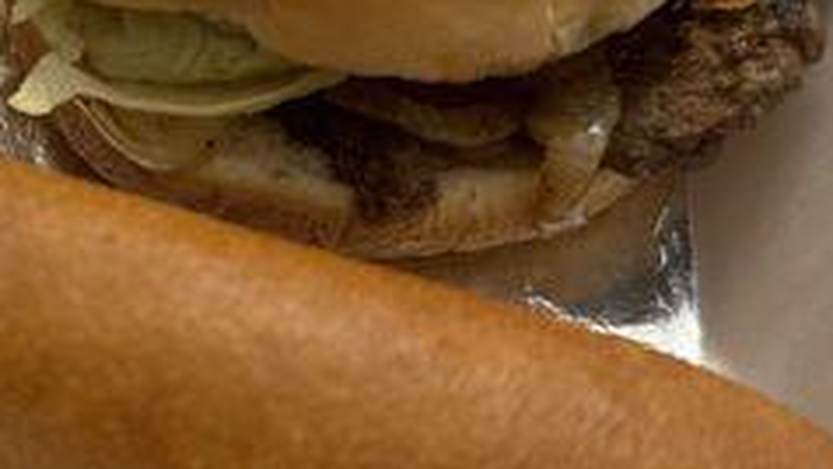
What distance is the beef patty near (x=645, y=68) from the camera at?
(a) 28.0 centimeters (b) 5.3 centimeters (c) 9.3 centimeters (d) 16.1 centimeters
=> (a)
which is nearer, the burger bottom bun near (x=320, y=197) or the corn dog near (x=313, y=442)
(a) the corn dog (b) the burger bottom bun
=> (a)
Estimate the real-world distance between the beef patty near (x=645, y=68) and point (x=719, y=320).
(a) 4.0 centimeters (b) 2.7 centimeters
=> (a)
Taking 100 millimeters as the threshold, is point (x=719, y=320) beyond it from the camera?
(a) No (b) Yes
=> (b)
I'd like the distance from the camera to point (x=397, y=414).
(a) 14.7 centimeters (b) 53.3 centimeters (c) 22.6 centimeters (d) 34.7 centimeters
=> (c)
